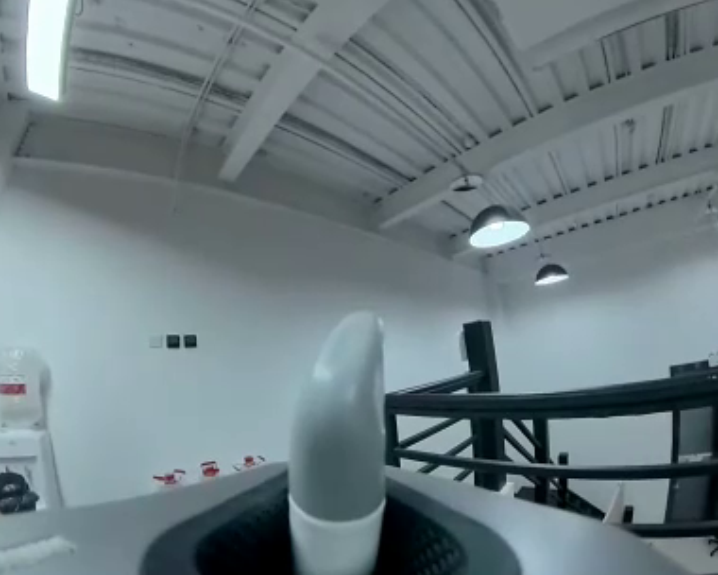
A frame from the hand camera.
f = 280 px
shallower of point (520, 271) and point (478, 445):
point (478, 445)
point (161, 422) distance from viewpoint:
151 cm
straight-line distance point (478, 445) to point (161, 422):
211 cm
